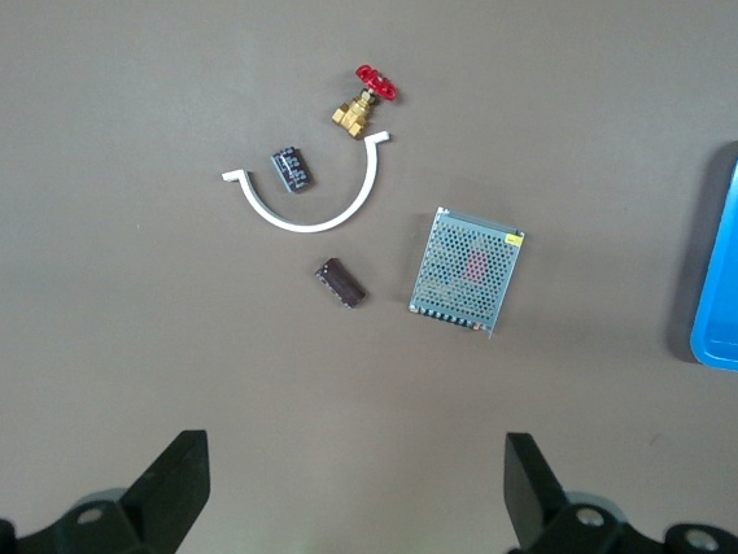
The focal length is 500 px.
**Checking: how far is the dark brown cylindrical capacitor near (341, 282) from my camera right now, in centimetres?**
~60.2 centimetres.

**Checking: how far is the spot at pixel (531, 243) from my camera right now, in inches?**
~23.3 inches.

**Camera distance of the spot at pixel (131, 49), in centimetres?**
~59.4 centimetres.

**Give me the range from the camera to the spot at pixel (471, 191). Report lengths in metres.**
~0.587 metres.

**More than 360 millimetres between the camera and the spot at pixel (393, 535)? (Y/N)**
Y.

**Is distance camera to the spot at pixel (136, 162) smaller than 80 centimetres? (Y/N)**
Y.

